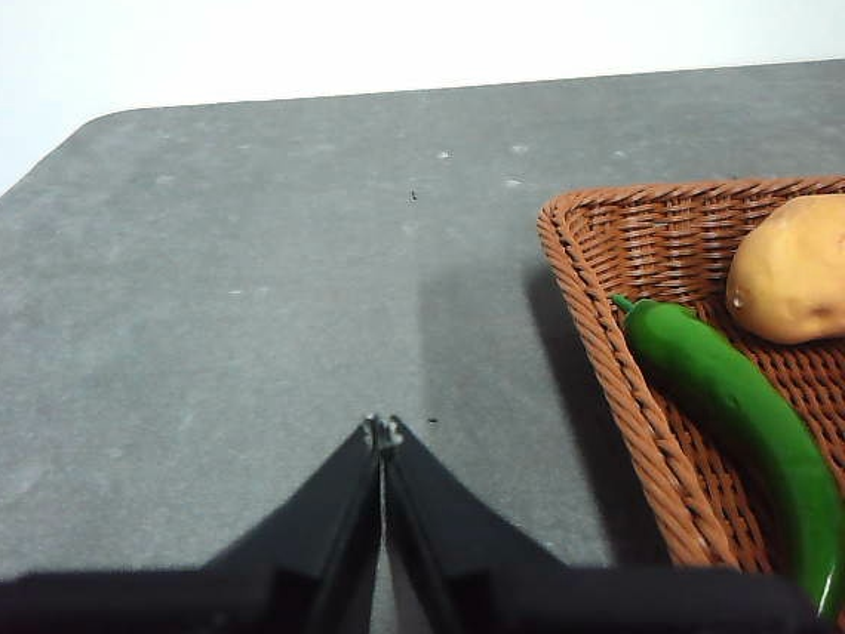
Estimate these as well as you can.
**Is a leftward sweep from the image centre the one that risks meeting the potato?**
No

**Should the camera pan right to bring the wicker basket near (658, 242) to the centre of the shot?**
Yes

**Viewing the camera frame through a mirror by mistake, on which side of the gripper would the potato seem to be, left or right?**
Left

